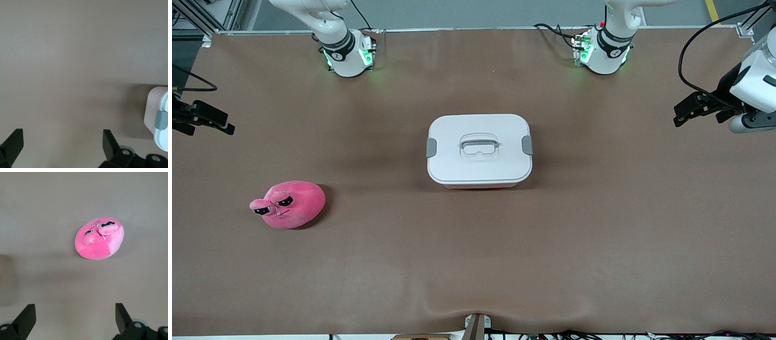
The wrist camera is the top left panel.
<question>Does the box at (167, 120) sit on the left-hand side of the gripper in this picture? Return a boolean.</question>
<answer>false</answer>
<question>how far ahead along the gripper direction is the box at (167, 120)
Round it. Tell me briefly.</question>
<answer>I'd say 0.28 m.</answer>
